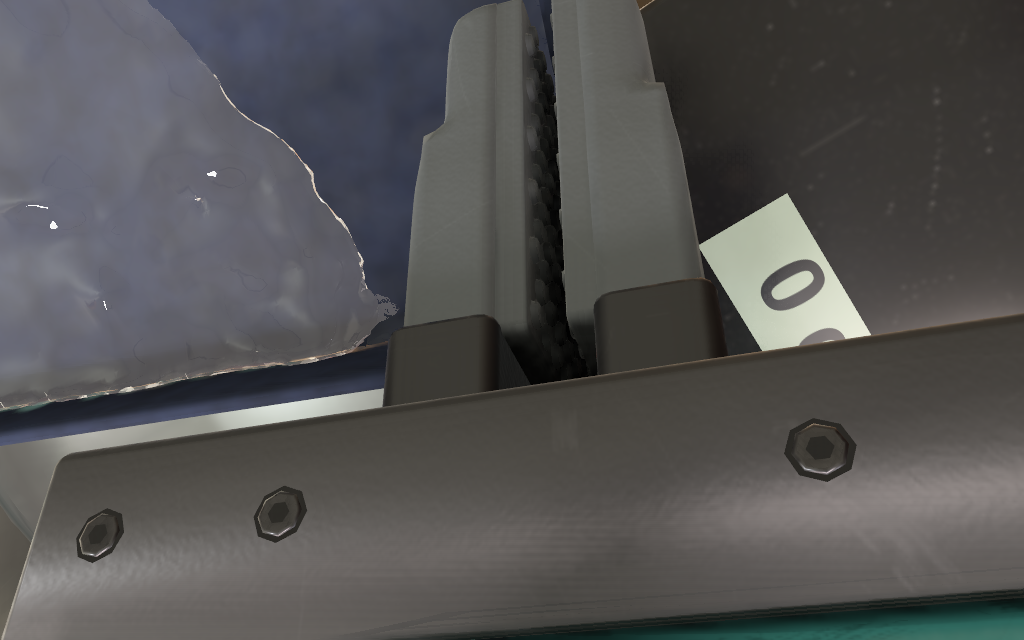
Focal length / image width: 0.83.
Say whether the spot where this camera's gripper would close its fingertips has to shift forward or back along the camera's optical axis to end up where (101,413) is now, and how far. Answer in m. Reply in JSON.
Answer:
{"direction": "forward", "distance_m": 0.033}

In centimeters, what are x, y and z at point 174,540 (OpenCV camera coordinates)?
(-2.9, 1.9, 7.3)

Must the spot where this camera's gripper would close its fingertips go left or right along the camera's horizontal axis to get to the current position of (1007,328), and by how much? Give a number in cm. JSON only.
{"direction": "right", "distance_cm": 2.8}

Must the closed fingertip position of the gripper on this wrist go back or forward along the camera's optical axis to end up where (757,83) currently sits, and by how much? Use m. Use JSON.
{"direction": "forward", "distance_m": 0.072}

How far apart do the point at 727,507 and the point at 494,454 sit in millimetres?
19

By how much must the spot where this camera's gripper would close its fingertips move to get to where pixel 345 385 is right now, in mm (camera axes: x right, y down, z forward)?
(-37, 44, 20)

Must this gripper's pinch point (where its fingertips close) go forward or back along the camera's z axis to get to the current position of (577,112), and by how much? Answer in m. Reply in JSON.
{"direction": "back", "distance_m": 0.030}

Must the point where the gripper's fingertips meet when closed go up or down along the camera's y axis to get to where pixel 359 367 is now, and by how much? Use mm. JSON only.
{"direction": "down", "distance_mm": 41}

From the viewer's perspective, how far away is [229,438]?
0.077 meters

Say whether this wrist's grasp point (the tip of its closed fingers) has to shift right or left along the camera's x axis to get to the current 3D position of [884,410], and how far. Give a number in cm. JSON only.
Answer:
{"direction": "right", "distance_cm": 1.8}

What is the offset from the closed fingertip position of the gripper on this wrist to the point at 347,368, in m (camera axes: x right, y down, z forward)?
(-0.038, 0.042, 0.025)

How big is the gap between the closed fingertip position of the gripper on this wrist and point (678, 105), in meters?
0.084

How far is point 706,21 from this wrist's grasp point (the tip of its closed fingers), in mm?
87

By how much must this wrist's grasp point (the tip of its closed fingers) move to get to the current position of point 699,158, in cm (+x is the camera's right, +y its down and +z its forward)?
(3.6, -0.6, 7.8)

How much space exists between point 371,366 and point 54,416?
6.7 cm

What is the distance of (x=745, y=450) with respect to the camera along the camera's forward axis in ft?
0.206

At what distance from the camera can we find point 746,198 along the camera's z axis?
0.205 meters

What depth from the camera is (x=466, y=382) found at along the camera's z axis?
0.261 ft

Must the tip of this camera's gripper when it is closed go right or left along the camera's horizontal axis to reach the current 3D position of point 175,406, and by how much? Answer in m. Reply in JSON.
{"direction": "left", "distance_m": 0.069}
